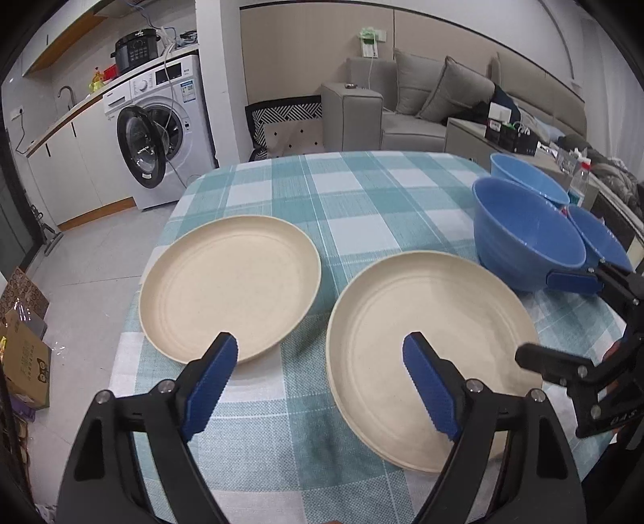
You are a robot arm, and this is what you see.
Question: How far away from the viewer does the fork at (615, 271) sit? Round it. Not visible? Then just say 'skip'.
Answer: skip

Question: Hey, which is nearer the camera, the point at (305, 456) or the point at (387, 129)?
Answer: the point at (305, 456)

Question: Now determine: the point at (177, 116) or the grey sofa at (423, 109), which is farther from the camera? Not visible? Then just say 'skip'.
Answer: the grey sofa at (423, 109)

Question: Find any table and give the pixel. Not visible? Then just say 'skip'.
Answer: (362, 181)

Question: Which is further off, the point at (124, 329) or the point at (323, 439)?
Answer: the point at (124, 329)

